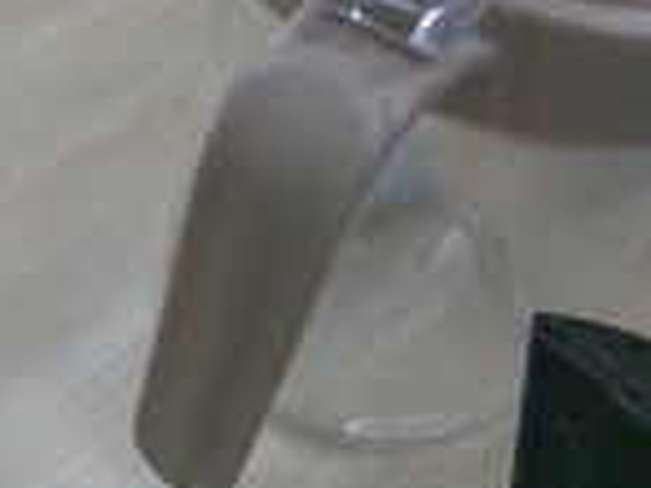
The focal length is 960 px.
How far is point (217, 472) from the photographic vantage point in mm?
132

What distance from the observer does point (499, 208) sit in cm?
13.6

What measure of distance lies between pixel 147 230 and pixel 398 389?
6.6 cm

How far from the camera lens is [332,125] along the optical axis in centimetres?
9.8

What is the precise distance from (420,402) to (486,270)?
32 mm

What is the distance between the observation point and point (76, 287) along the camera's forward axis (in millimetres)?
183

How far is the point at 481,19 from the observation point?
10.9 centimetres

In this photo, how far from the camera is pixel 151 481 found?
0.523 ft

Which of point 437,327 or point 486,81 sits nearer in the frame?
point 486,81

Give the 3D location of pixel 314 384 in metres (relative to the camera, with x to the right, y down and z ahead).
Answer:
(-0.002, 0.024, 0.163)

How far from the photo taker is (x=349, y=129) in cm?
9.8

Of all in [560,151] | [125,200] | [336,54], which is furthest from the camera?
[125,200]

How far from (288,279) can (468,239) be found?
0.043 meters

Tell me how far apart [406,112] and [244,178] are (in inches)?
0.70

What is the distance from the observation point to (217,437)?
0.413ft

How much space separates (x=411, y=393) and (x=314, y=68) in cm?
8.0

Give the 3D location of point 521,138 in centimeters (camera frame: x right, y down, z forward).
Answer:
(2.3, -1.2, 12.2)

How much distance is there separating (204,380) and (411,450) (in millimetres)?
70

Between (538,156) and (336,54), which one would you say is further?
(538,156)

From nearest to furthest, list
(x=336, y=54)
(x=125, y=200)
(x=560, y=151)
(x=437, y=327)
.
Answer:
(x=336, y=54) < (x=560, y=151) < (x=437, y=327) < (x=125, y=200)

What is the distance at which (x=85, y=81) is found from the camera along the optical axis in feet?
0.738

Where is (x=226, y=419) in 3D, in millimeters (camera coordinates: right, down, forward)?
(-13, 23, 123)
